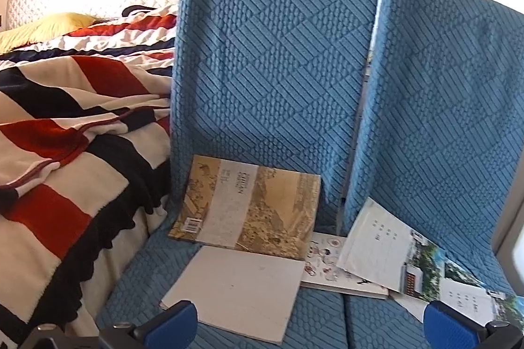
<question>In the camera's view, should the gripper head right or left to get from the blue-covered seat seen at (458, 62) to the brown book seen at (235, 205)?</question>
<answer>Left</answer>
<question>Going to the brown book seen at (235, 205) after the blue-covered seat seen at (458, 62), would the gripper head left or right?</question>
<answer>Left</answer>
